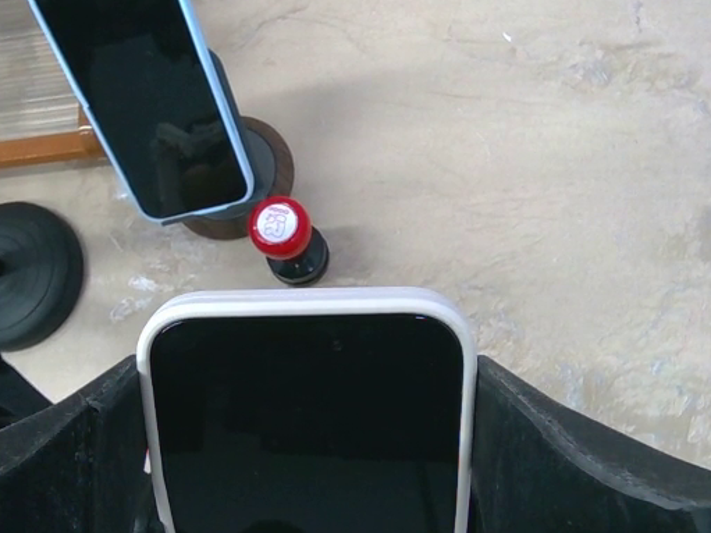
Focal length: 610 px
Question: What does the red knob measure across?
A) 4 centimetres B) 7 centimetres
Answer: A)

Question: Work out how far the phone located at (x=114, y=11) is from the camera's viewpoint.
A) 43 centimetres B) 30 centimetres C) 21 centimetres
Answer: B)

Question: How far off is the phone located at (x=114, y=11) from the red knob located at (x=277, y=226)?
A) 14 centimetres B) 30 centimetres
Answer: A)

